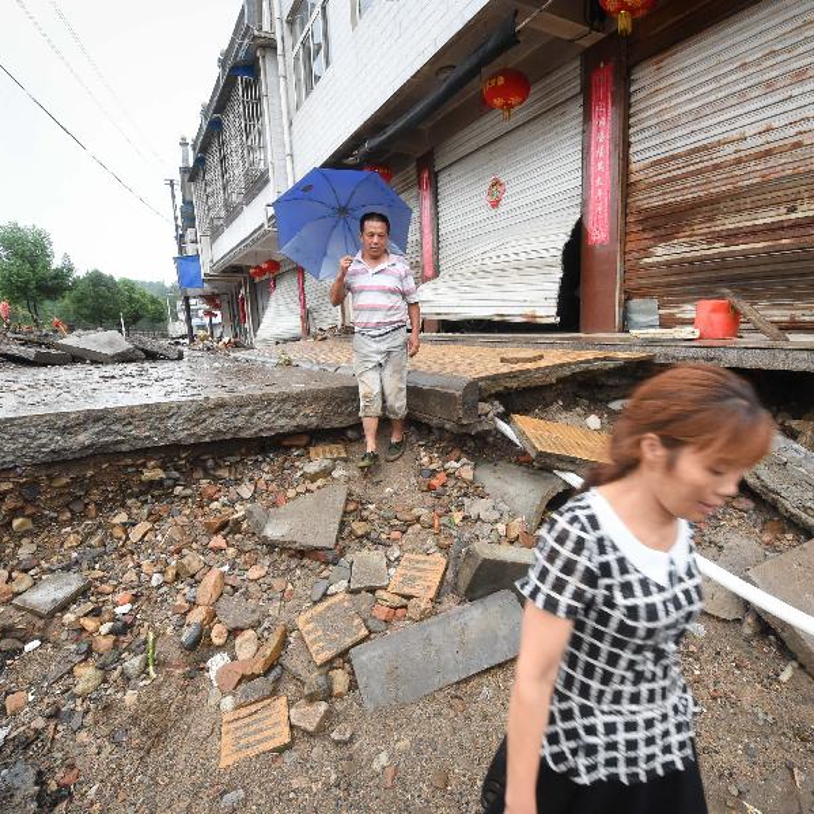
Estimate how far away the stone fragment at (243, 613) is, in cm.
251.6
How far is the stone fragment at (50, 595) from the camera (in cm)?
252.5
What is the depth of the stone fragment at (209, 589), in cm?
260.0
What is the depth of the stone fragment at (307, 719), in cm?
207.2
